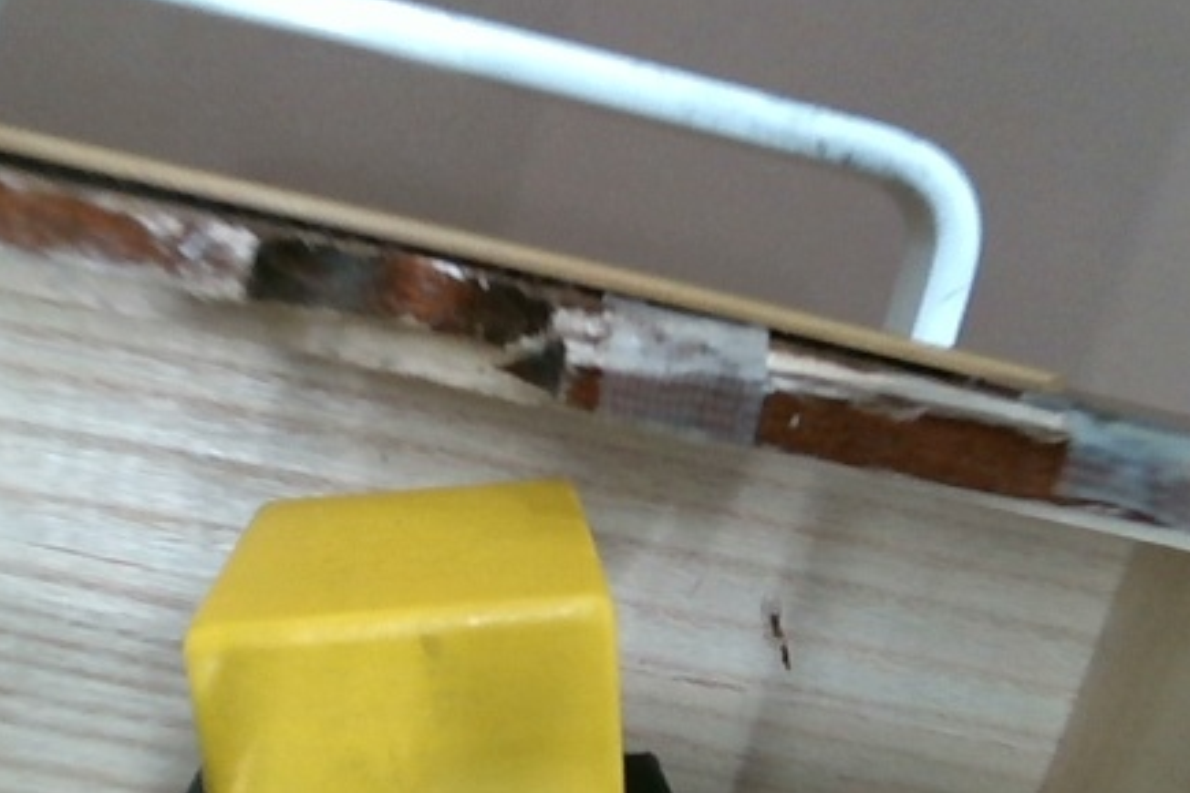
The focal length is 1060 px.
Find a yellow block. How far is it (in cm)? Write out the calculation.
Position in the image: (411, 728)
Edge pixels: (202, 750), (622, 718)
Apparent size = √((622 - 202)² + (750 - 718)²) = 421 px
True size ≈ 4.9 cm
Distance from the camera = focal length · true size / apparent size = 1060 · 4.9 / 421 = 12.3 cm
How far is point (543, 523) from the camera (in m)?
0.147
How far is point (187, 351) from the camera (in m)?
0.191
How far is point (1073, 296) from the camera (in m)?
0.320
